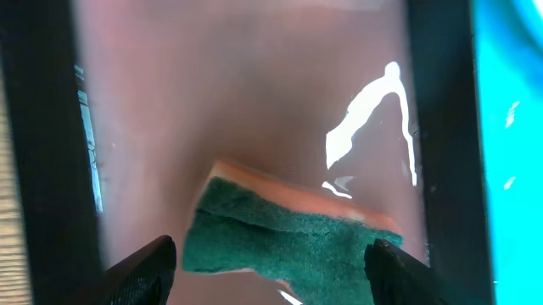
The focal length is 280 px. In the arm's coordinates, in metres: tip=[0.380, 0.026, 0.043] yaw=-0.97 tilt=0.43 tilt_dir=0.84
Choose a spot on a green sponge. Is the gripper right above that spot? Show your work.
Green sponge: at (293, 241)
Where the gripper would land: (276, 228)
Error right in the picture ≈ 0.007 m
Error up in the picture ≈ -0.006 m
Picture right, in the arm's axes = (cos(yaw), sin(yaw)) = (cos(-0.97), sin(-0.97)) = (0.565, -0.825)
Picture up, in the arm's axes = (-sin(yaw), cos(yaw)) = (0.825, 0.565)
Move = error right × picture right + error up × picture up = 0.007 × (0.565, -0.825) + (-0.006) × (0.825, 0.565) = (-0.001, -0.009) m
New position = tip + move = (0.380, 0.026) + (-0.001, -0.009) = (0.379, 0.017) m
Length of the move = √((-0.001)² + (-0.009)²) = 0.009 m
Lined up (within 0.02 m)? 0.009 < 0.02, so yes
